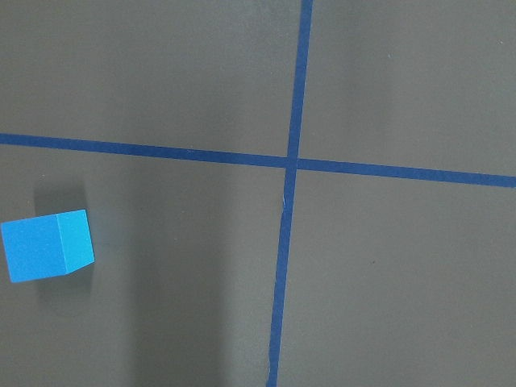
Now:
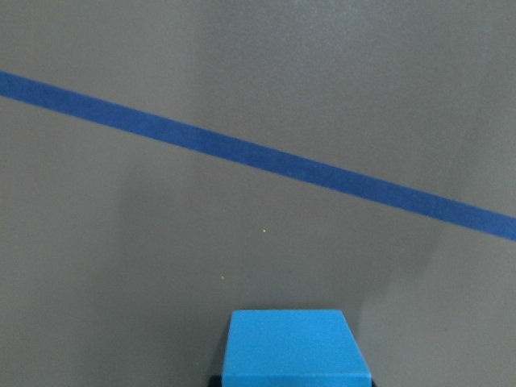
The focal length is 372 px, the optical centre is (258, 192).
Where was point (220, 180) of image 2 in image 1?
[20, 155]
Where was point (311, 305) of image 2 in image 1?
[75, 208]
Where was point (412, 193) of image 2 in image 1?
[108, 144]
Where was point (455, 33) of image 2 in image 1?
[108, 69]
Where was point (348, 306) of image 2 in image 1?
[93, 206]
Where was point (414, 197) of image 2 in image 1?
[110, 146]
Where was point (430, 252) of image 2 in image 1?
[125, 171]
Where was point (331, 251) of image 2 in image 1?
[78, 179]
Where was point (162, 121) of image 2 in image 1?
out of view
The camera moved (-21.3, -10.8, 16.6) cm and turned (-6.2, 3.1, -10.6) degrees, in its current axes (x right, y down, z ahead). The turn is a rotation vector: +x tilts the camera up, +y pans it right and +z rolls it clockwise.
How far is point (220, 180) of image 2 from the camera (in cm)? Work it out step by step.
In image 1: (20, 155)
Lens distortion: small
Without the rotation = (20, 155) rotated by (6.2, -3.1, 10.6) degrees = (0, 64)
Disparity in x = 0 - 220 = -220 px
Pixels from centre = 0 - 258 = -258 px
Depth = (focal length * move right - pixels from centre * move ahead) / disparity = (372 * (-21.3) - (-258) * 16.6) / (-220) = (-7923.6 - (-4282.8)) / (-220) = -3640.8 / (-220) = 16.5 cm
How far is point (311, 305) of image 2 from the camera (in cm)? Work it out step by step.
In image 1: (75, 208)
Lens distortion: small
Without the rotation = (75, 208) rotated by (6.2, -3.1, 10.6) degrees = (52, 131)
Disparity in x = 52 - 311 = -259 px
Pixels from centre = 52 - 258 = -206 px
Depth = (focal length * move right - pixels from centre * move ahead) / disparity = (372 * (-21.3) - (-206) * 16.6) / (-259) = (-7923.6 - (-3419.6)) / (-259) = -4504 / (-259) = 17.4 cm
